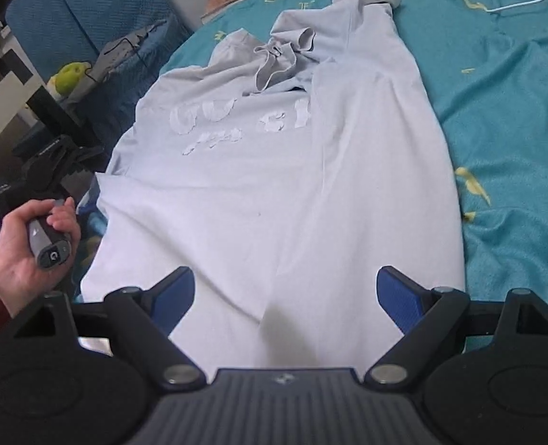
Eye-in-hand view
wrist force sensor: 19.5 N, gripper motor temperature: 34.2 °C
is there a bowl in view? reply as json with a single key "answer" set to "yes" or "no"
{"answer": "no"}
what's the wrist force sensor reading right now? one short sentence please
the wrist force sensor reads 19.5 N.
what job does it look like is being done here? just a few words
folding or straightening a garment
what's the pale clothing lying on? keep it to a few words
a teal patterned sheet
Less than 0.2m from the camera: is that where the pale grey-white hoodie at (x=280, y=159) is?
no
